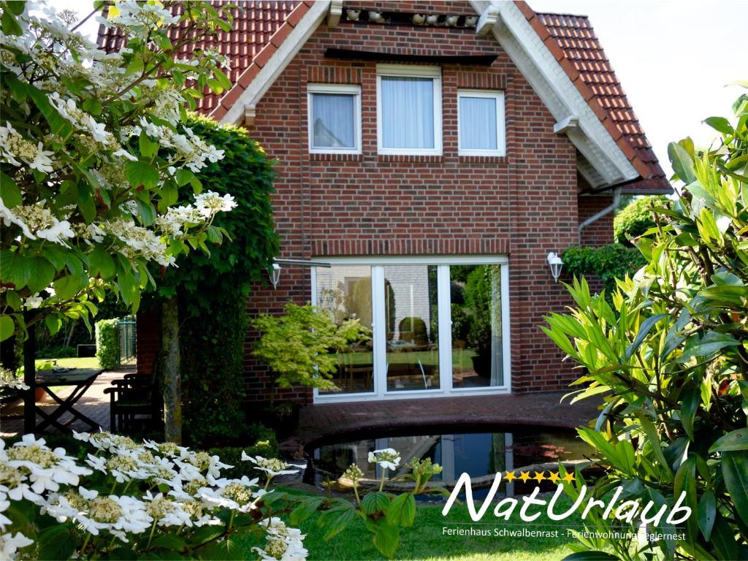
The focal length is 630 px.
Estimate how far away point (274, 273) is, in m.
9.312
